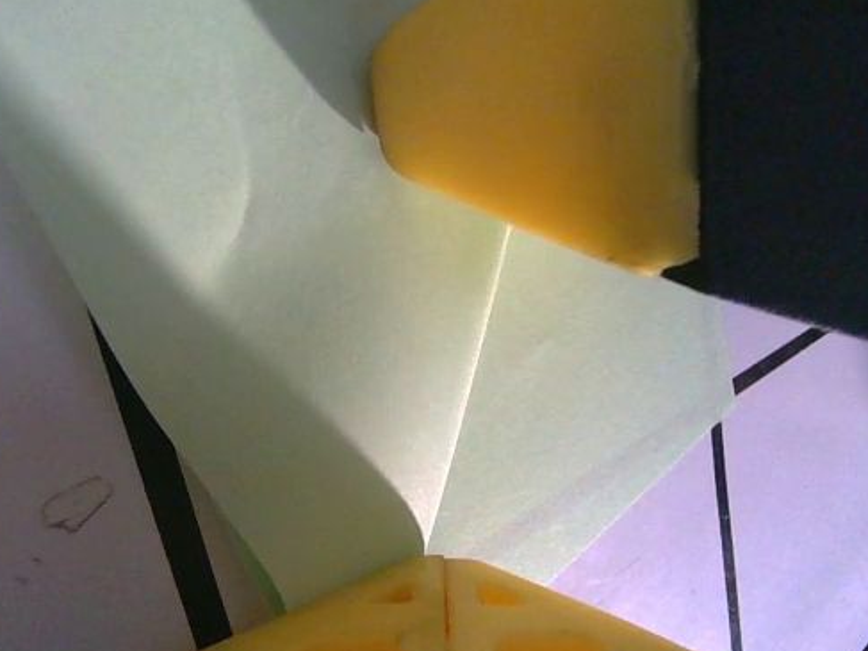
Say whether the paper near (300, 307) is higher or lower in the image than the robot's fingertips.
The paper near (300, 307) is higher in the image.

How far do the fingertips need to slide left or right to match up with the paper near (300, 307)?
Roughly 1.6 cm left.

